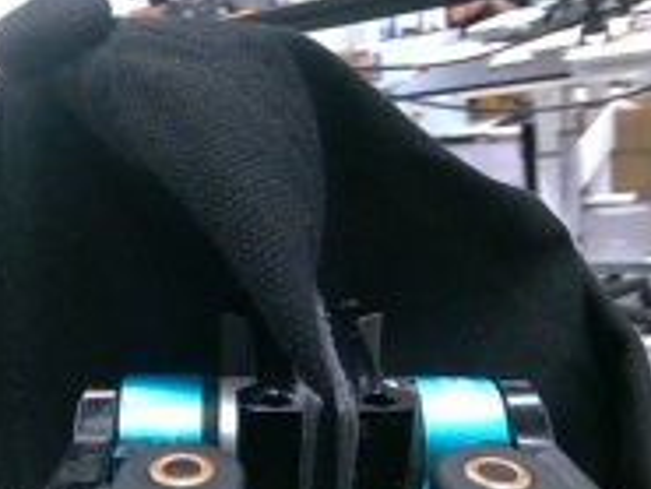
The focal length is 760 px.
I want to know how far the spot at (82,360) is from the spot at (561,483).
A. 7.3 cm
B. 4.8 cm
C. 16.7 cm
D. 11.0 cm
A

Please tell me the depth of the spot at (628,290) as seen from the camera.
A. 110.4 cm
B. 226.5 cm
B

Which is closest to the camera between the spot at (487,195) and the spot at (290,286)?
A. the spot at (487,195)
B. the spot at (290,286)
B

Estimate the distance from the camera to the spot at (117,286).
A. 8.0 cm
B. 11.4 cm
B

At what distance from the camera does the spot at (265,290) appear?
A. 8.9 cm
B. 13.2 cm
A

Find which of the spot at (561,483) and the spot at (82,360) lies farther from the camera.
A. the spot at (561,483)
B. the spot at (82,360)
B

